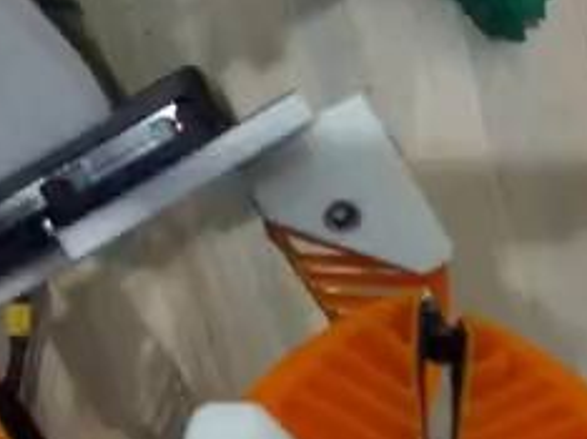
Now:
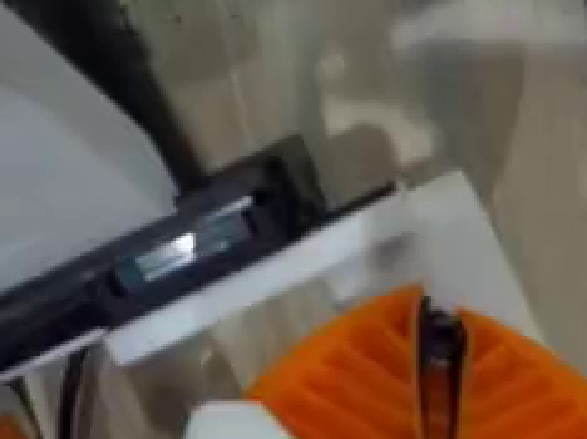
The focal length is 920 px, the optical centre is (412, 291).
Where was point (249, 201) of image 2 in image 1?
[172, 109]
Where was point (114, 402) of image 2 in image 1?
[48, 405]
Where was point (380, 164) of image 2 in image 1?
hidden
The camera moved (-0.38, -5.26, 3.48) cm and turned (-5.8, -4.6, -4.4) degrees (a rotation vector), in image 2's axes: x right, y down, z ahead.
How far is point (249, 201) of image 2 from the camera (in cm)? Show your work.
In image 1: (172, 109)
Lens distortion: small
With the camera's turn undone = (172, 109) rotated by (5.8, 4.6, 4.4) degrees = (262, -1)
Disparity in y = -1 - 201 = -202 px
Pixels from centre = -1 - 291 = -292 px
Depth = (focal length * move down - pixels from centre * move ahead) / disparity = (920 * (-5.26) - (-292) * 3.48) / (-202) = (-4839.2 - (-1016.16)) / (-202) = -3823.04 / (-202) = 18.9 cm
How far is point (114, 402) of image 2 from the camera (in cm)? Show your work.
In image 1: (48, 405)
Lens distortion: small
With the camera's turn undone = (48, 405) rotated by (5.8, 4.6, 4.4) degrees = (129, 285)
Disparity in y = 285 - 402 = -117 px
Pixels from centre = 285 - 291 = -6 px
Depth = (focal length * move down - pixels from centre * move ahead) / disparity = (920 * (-5.26) - (-6) * 3.48) / (-117) = (-4839.2 - (-20.88)) / (-117) = -4818.32 / (-117) = 41.2 cm
